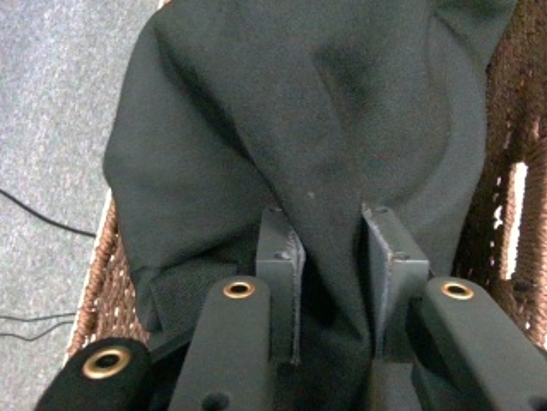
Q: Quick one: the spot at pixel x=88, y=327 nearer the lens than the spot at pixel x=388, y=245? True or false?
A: false
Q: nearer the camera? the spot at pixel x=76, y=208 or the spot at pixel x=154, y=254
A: the spot at pixel x=154, y=254
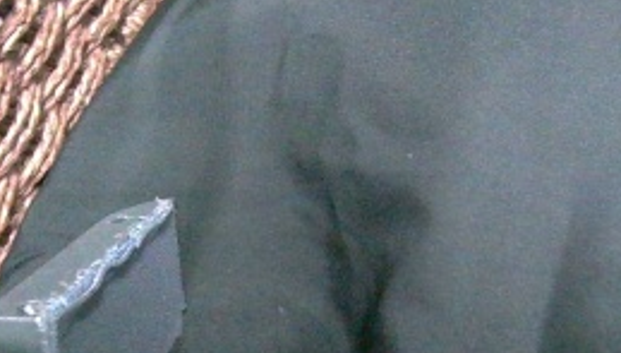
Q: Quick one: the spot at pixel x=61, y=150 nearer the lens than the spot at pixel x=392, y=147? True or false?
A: false
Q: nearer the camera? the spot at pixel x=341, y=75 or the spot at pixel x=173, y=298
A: the spot at pixel x=173, y=298
